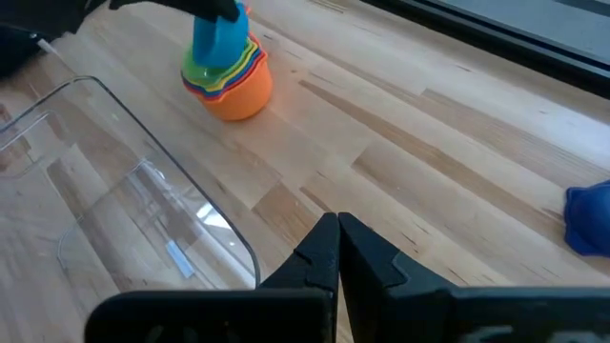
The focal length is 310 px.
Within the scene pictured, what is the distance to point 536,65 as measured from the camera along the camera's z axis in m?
0.29

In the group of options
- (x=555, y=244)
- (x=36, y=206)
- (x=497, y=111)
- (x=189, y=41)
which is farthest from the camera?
(x=189, y=41)

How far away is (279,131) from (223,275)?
0.15 metres

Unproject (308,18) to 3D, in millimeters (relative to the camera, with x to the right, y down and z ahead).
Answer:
(-4, -193, 387)

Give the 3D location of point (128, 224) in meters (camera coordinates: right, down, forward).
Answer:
(-0.184, 0.052, 0.308)

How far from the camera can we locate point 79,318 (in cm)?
27.4

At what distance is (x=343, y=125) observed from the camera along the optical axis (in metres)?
0.31

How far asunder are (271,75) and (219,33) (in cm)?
10.9

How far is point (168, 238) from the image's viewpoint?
29.2 centimetres

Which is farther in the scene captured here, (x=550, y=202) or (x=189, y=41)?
(x=189, y=41)

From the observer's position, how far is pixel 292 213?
279 millimetres

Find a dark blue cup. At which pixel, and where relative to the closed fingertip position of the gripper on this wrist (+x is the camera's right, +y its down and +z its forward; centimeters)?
(589,219), offset (18.8, 1.6, 11.0)

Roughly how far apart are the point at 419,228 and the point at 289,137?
15.1cm

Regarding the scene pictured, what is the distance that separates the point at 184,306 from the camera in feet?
0.11

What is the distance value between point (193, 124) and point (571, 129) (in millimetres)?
365

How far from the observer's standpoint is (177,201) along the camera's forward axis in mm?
309

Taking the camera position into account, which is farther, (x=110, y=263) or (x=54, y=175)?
(x=54, y=175)

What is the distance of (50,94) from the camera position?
42.4 cm
